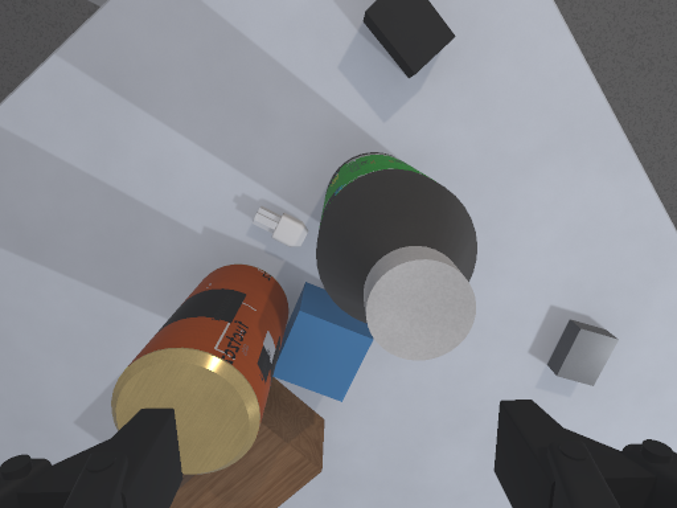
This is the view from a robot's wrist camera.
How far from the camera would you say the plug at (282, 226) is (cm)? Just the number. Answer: 27.5
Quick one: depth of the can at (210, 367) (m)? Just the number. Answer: 0.181
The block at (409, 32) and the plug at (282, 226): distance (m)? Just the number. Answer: 0.133
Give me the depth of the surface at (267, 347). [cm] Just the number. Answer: 22.5
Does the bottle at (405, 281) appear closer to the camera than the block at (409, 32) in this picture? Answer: yep
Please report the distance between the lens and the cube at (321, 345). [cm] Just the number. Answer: 26.0
